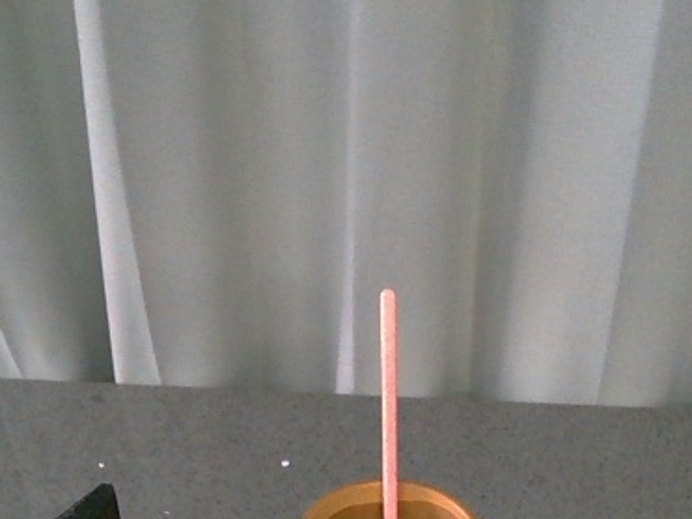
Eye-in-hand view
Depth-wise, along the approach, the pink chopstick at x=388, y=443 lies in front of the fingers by 19.7 cm.
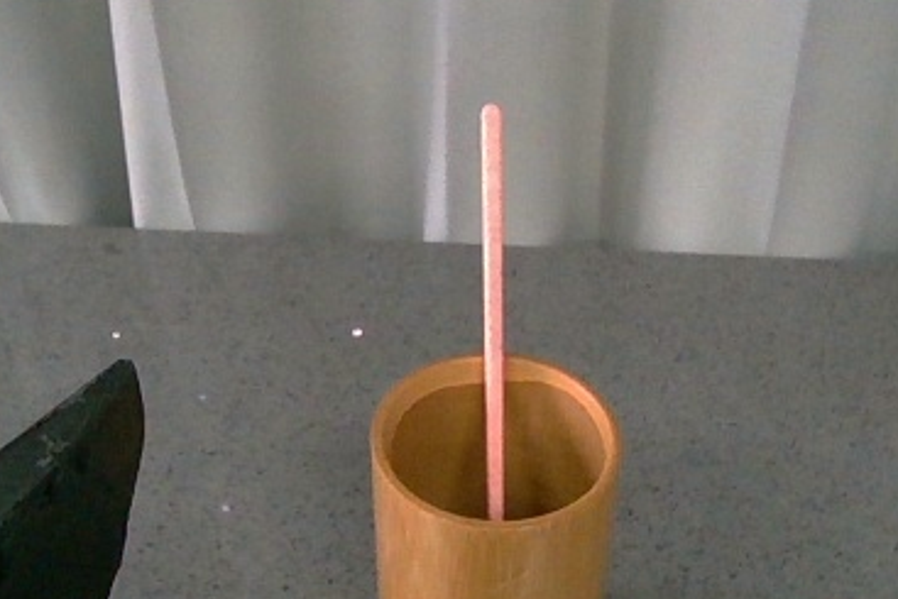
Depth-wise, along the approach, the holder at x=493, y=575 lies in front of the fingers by 11.7 cm.
